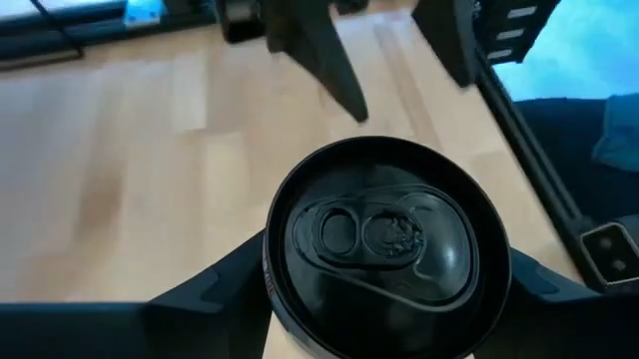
(1) Where along the depth axis is the spot at (x=502, y=192), counting from the camera?
Solution: 12.5in
(2) depth from camera for the spot at (x=179, y=91)
Solution: 16.2in
(3) What depth would a depth sensor at the camera report for the spot at (x=337, y=251)?
Solution: 2.7in
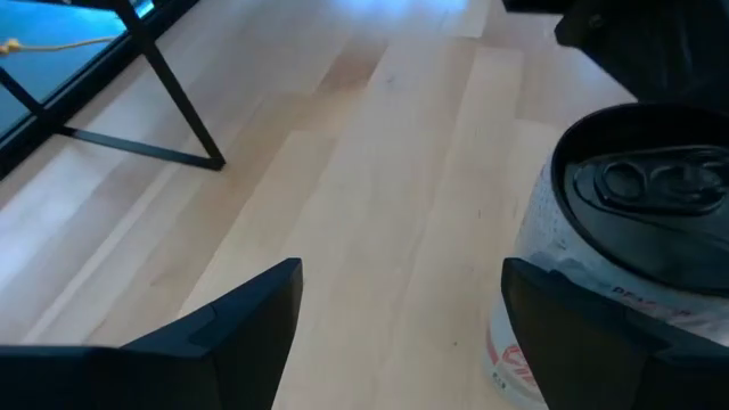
(4) Where along the depth axis is the spot at (x=662, y=223), counting from the camera?
Solution: 3.0in
(5) depth from camera for the spot at (x=47, y=265)
Solution: 10.7in
(6) What depth would a depth sensor at the camera report for the spot at (x=40, y=205)?
Solution: 12.1in
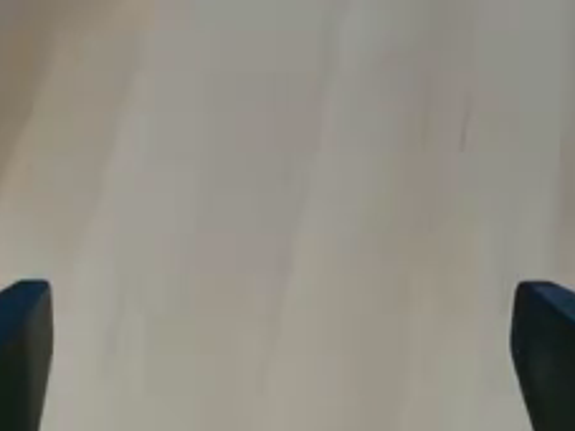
(7) Where along the depth axis is the spot at (x=439, y=249), counting from the camera?
Solution: 12.5in
(8) depth from camera for the spot at (x=231, y=381)
Solution: 12.3in
(9) What depth would a depth sensor at the camera report for the spot at (x=173, y=6)?
Solution: 15.4in
